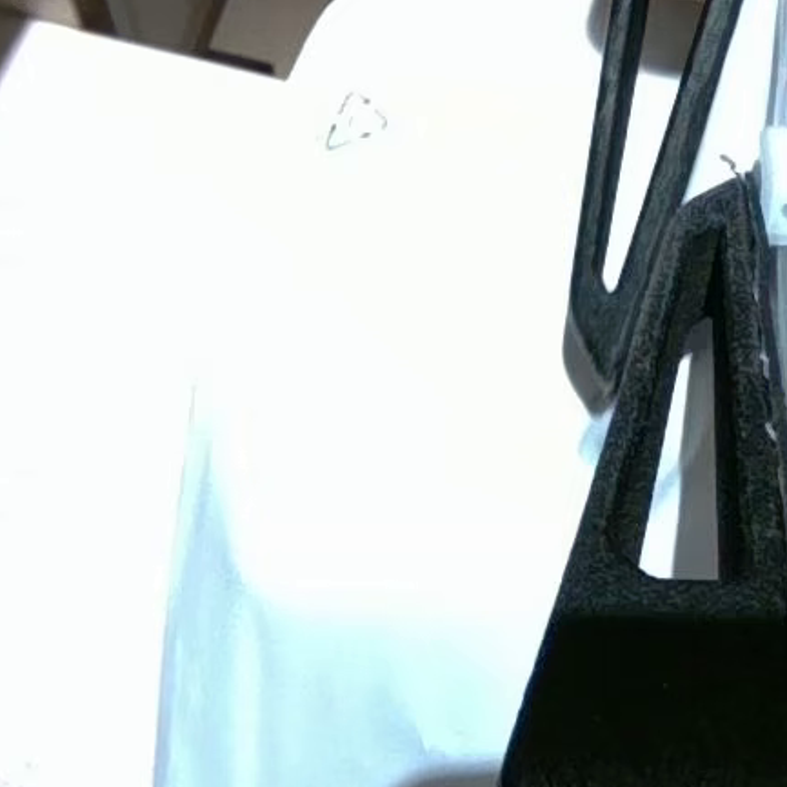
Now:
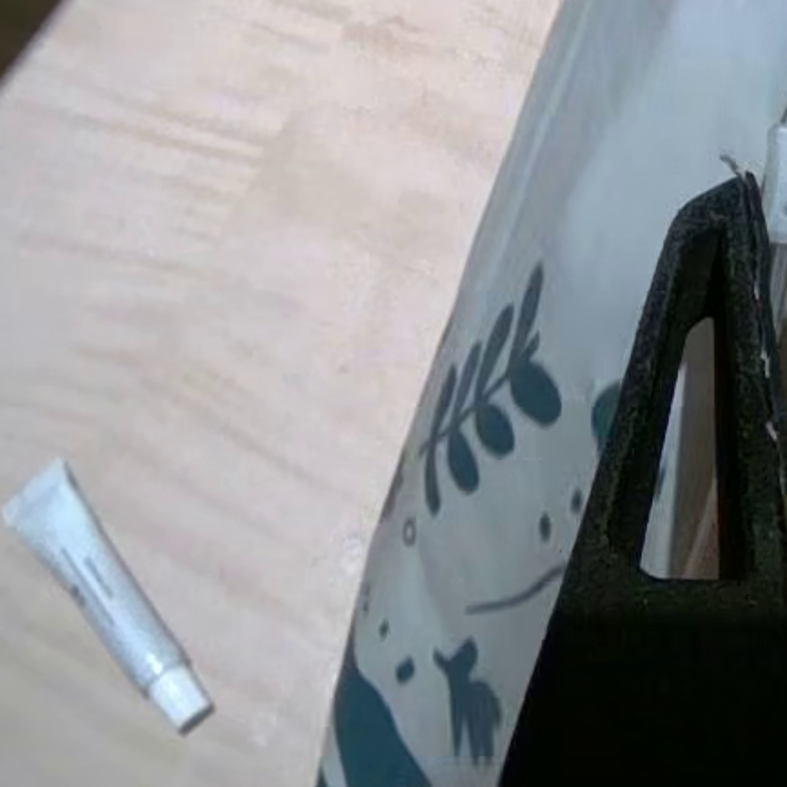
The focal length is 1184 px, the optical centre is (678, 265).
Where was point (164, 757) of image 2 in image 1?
out of view
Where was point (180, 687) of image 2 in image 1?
out of view
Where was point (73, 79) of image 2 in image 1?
out of view
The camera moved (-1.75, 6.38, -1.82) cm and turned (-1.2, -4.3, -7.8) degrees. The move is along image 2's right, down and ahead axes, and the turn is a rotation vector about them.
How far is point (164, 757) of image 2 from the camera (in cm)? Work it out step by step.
In image 1: out of view, so can't triangulate
Depth by eye ≈ 28.2 cm
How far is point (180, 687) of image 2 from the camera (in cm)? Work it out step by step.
In image 1: out of view, so can't triangulate
Depth by eye ≈ 28.1 cm
